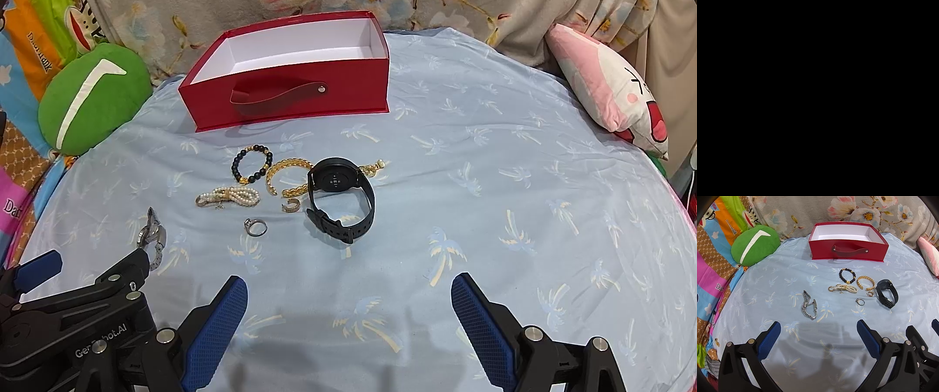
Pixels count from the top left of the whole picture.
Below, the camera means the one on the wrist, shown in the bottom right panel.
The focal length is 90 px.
In the actual world, the strap handle at (x=848, y=254) is how far from the black rubber-strap smartwatch at (x=886, y=293)? 18.7 cm
How far from the camera would you say the strap handle at (x=848, y=254) is? 29.8 cm
From this vantage point, how far off is the pale blue palm-print bedsheet at (x=773, y=280)? 33.7 cm
How much depth separates point (x=816, y=330) from point (x=886, y=238)? 21.1 cm
If I'm looking through this camera, how far away is the black rubber-strap smartwatch at (x=886, y=293)? 22.8 cm
